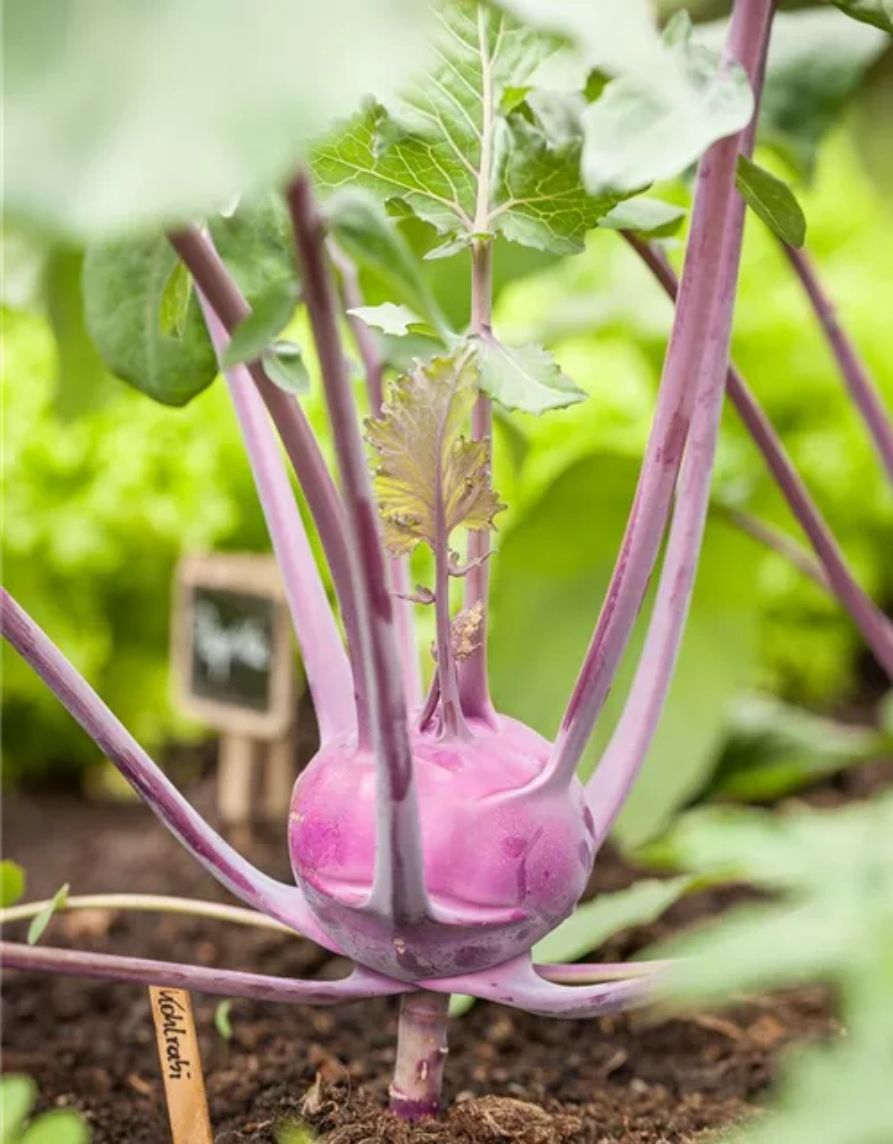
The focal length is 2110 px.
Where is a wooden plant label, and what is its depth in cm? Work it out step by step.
Location: (181, 1066)
Edges: (166, 989), (195, 1143)
Span in pixels = sqrt((195 - 166)^2 + (1143 - 989)^2) = 157 px
Real span ≈ 4.5 cm
Distance = focal length * real span / span in pixels = 2110 * 4.5 / 157 = 60.5 cm
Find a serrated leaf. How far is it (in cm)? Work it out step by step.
Location: (431, 456)
Edges: (427, 544), (434, 358)
Span in pixels = sqrt((434 - 427)^2 + (544 - 358)^2) = 186 px
Real span ≈ 4.9 cm
Distance = focal length * real span / span in pixels = 2110 * 4.9 / 186 = 55.6 cm
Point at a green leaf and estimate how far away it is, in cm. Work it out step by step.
Location: (572, 608)
Edges: (547, 490), (701, 787)
Span in pixels = sqrt((701 - 547)^2 + (787 - 490)^2) = 335 px
Real span ≈ 14.8 cm
Distance = focal length * real span / span in pixels = 2110 * 14.8 / 335 = 93.2 cm
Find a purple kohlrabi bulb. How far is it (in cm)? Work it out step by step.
Location: (465, 849)
Edges: (293, 860), (590, 842)
Span in pixels = sqrt((590 - 293)^2 + (860 - 842)^2) = 298 px
Real span ≈ 7.9 cm
Distance = focal length * real span / span in pixels = 2110 * 7.9 / 298 = 55.9 cm
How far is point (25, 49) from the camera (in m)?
0.416
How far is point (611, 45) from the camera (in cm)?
43.2
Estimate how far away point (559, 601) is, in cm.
94.1
